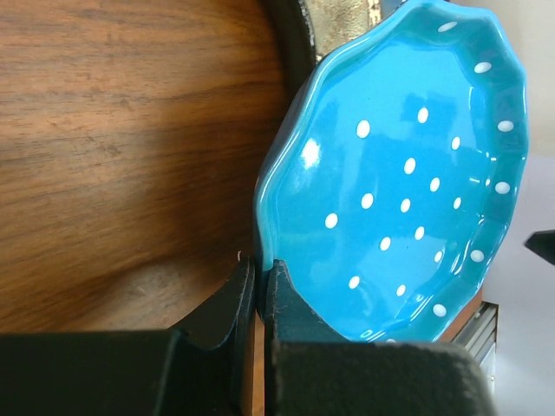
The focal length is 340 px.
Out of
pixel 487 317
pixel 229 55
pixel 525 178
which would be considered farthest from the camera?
pixel 487 317

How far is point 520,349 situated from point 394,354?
729 millimetres

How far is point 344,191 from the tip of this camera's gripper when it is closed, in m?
0.05

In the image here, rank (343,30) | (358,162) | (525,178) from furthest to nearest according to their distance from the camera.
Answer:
(525,178) → (343,30) → (358,162)

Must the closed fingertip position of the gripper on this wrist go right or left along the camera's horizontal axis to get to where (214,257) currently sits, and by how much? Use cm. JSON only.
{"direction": "left", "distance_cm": 3.0}

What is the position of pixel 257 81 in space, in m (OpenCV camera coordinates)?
(-0.015, -0.075, 0.197)

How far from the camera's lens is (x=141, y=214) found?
0.16 m

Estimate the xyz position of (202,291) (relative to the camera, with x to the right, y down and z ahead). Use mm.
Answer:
(-45, 45, 187)

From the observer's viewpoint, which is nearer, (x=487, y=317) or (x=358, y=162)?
(x=358, y=162)

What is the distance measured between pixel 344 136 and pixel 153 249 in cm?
10.6

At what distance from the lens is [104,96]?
143 millimetres

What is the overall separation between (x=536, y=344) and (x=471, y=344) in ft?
0.45

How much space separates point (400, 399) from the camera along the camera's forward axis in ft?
0.10

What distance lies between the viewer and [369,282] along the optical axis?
0.625ft

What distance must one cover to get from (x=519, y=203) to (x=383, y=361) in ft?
2.02

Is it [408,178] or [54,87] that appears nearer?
[54,87]

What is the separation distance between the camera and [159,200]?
165mm

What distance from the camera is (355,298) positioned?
0.19 m

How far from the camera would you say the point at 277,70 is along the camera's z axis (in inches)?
8.13

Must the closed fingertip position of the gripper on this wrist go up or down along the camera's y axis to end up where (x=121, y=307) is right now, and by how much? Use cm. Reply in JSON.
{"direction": "down", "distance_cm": 2.1}

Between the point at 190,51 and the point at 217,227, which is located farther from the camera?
the point at 217,227

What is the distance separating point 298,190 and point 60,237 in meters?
0.10

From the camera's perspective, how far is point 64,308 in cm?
14.2

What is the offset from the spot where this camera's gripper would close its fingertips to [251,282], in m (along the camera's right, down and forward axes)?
(-0.002, -0.001, -0.037)

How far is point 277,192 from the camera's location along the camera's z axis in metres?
0.14

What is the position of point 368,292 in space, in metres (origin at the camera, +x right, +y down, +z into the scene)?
(0.049, 0.047, 0.193)

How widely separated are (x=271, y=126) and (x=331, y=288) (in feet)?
0.34
